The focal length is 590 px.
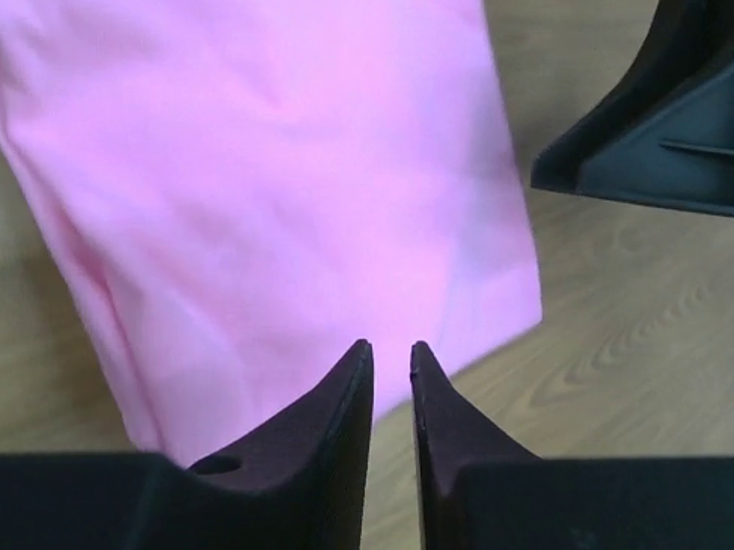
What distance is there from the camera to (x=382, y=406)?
257 millimetres

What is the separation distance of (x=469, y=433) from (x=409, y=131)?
0.654 ft

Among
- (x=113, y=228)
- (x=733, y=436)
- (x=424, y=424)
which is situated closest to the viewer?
(x=424, y=424)

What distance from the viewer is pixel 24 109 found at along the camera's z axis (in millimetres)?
185

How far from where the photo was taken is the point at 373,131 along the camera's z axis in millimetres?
251

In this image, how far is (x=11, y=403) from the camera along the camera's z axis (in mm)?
196

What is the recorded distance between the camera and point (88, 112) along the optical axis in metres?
0.194

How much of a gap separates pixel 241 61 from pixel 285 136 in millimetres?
30

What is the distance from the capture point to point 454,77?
0.941 feet

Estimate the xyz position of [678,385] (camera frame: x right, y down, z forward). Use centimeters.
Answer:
(24.3, 8.6, 43.9)

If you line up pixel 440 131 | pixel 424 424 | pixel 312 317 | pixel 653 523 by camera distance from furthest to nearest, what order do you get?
pixel 440 131
pixel 312 317
pixel 424 424
pixel 653 523

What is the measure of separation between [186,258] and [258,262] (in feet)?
0.085

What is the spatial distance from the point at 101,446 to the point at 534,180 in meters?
0.194

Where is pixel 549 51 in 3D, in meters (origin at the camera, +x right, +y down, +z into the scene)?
(0.112, -0.137, 0.355)

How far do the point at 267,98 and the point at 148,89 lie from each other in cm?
4.1

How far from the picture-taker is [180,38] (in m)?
0.204

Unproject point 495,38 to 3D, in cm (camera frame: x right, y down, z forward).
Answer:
(7.2, -13.3, 32.7)

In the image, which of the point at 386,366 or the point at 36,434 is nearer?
the point at 36,434

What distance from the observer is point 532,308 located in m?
0.328

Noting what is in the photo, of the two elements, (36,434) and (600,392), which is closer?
(36,434)

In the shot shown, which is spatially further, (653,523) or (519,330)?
(519,330)

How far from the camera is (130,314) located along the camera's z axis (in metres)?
0.196
